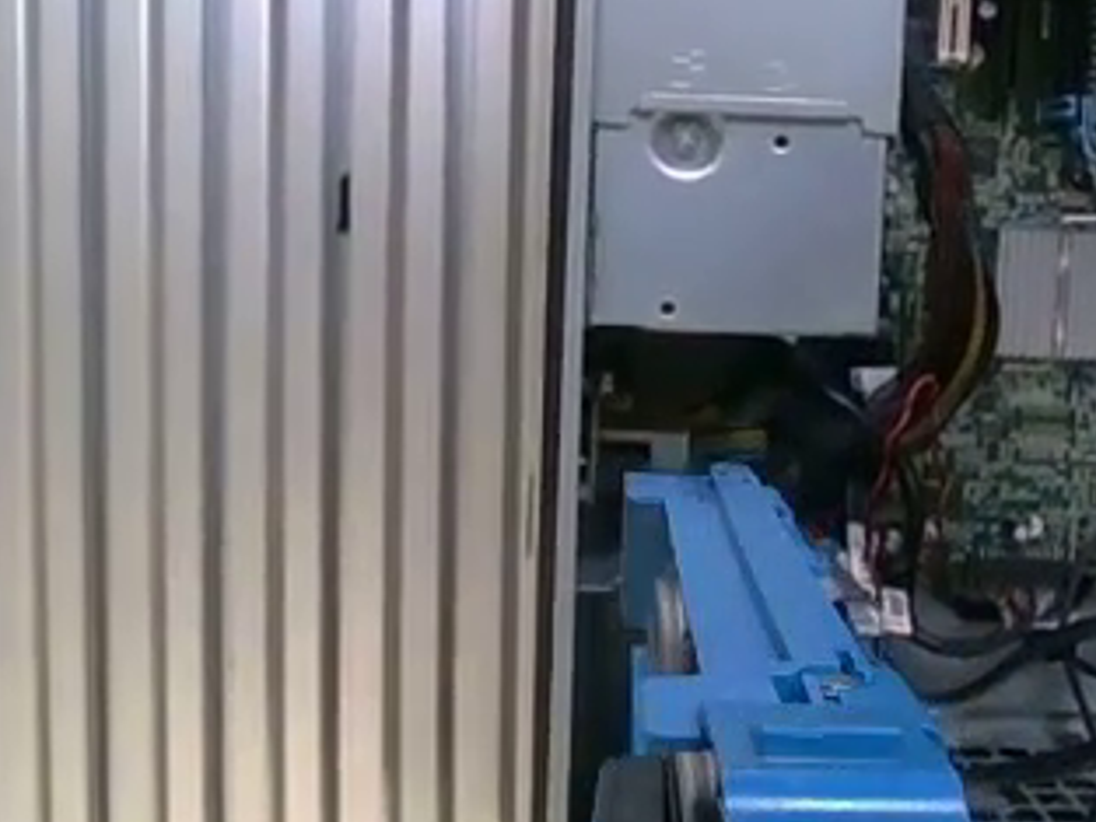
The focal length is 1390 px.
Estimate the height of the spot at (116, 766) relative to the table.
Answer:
about 0.0 centimetres
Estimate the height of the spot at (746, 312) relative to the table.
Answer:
about 17.4 centimetres
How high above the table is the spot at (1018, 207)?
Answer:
about 2.6 centimetres
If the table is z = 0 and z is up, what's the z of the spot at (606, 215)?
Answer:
about 17.5 centimetres
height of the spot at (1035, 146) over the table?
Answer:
about 2.6 centimetres
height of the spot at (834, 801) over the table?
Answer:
about 37.3 centimetres
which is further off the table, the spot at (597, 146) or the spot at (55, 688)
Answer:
the spot at (597, 146)
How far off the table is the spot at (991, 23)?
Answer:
about 2.6 centimetres
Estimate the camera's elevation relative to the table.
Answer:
about 47.8 centimetres
